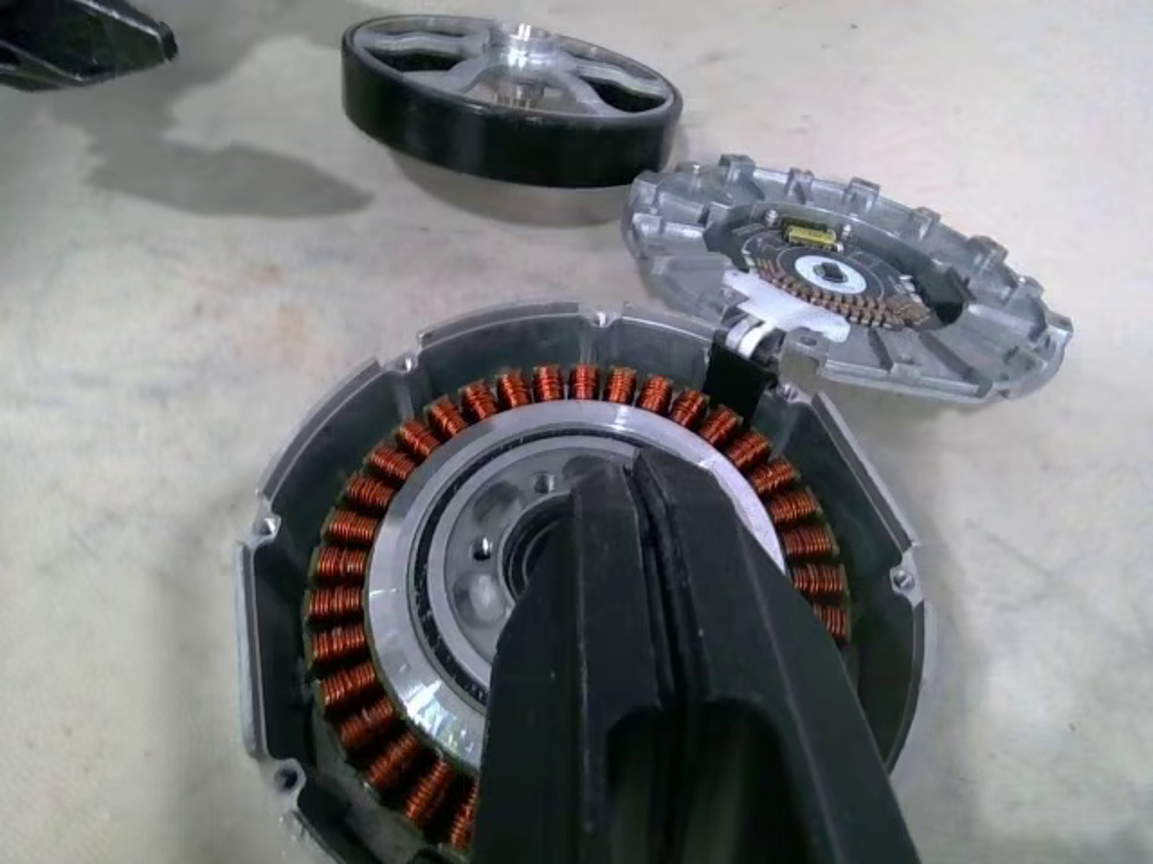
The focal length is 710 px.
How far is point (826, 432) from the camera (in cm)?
12.2
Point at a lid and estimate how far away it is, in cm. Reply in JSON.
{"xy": [907, 305], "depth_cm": 15.3}
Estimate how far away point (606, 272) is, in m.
0.178
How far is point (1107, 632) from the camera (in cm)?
12.1
